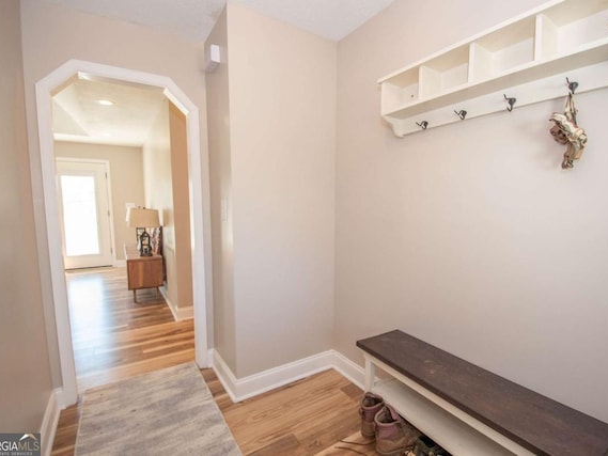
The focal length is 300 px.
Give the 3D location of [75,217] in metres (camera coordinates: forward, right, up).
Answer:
(6.27, -4.69, 0.22)

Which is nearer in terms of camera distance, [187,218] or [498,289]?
[498,289]

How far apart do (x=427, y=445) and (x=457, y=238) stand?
1022 millimetres

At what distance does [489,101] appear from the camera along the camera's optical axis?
4.33ft

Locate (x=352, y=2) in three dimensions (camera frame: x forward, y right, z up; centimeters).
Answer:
(179, 30, 137)

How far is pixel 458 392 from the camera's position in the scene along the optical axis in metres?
1.24

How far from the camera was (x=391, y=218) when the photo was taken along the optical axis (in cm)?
186

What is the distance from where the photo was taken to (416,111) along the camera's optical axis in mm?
1621

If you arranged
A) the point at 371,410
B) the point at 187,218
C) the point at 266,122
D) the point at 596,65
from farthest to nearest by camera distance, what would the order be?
the point at 187,218, the point at 266,122, the point at 371,410, the point at 596,65

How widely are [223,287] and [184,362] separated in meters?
0.93

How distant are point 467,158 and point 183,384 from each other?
243 cm

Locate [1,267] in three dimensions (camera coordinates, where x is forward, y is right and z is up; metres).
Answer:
(1.32, -1.30, -0.17)

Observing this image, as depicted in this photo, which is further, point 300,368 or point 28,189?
point 300,368

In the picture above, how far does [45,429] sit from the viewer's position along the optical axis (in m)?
1.70

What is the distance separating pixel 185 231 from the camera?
3.53 metres

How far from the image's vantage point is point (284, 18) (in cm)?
198

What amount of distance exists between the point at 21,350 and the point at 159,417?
2.85 feet

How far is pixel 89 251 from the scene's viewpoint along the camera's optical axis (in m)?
6.46

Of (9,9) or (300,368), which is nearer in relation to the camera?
(9,9)

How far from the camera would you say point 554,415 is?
1.08 m

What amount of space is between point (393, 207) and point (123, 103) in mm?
3568

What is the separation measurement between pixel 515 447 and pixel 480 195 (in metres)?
1.00

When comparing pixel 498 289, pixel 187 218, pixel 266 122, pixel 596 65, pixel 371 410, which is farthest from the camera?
pixel 187 218
